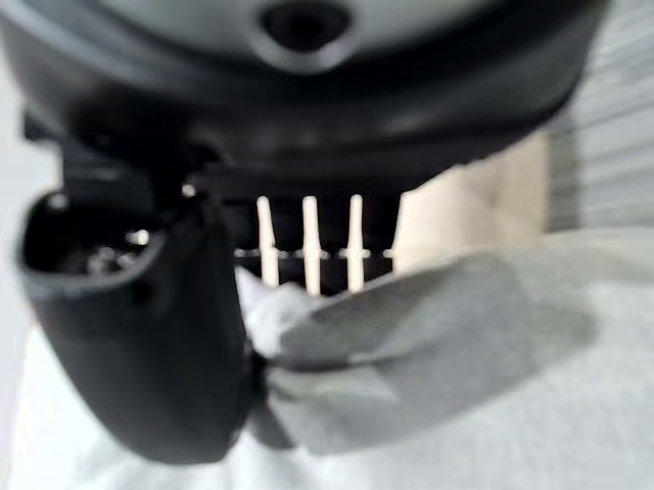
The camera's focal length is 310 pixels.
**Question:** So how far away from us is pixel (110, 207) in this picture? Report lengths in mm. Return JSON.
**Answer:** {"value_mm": 63}

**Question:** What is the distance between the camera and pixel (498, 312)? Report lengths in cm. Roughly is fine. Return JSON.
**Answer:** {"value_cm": 11}

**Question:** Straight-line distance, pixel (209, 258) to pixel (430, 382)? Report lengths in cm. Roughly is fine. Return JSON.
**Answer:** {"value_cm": 8}

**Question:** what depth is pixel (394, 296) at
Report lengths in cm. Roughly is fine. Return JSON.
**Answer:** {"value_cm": 12}

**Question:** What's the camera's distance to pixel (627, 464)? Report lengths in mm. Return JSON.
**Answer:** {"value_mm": 79}

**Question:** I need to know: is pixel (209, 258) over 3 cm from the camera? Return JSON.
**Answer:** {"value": true}

